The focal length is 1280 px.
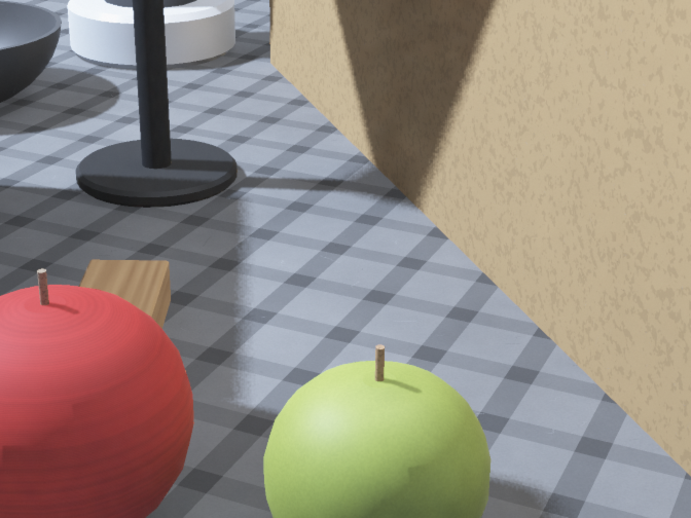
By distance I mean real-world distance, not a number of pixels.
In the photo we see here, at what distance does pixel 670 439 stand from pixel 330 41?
1.188 ft

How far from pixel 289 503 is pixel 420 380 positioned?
0.160 feet

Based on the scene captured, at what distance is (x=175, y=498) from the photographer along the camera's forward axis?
0.40m

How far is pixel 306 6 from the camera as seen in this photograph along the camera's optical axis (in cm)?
74.8

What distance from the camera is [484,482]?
0.35 m

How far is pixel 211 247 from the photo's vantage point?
1.881 ft

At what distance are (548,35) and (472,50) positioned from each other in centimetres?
6.9

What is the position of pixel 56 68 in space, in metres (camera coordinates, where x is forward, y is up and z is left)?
(0.824, 0.123, 0.186)

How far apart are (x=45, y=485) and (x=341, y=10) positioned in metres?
0.41

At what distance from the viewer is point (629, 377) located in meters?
0.44

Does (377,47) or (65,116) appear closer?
(377,47)

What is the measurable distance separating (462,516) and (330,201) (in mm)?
300

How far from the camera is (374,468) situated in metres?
0.33

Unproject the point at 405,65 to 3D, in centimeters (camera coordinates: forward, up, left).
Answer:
(60.9, 9.2, -2.9)

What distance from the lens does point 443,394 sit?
1.155 ft

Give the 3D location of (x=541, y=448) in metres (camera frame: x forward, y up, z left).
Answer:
(0.428, -0.064, -0.066)

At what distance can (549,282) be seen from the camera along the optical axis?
493mm

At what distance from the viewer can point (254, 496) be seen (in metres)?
0.40

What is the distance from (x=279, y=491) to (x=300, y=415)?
2.1 centimetres
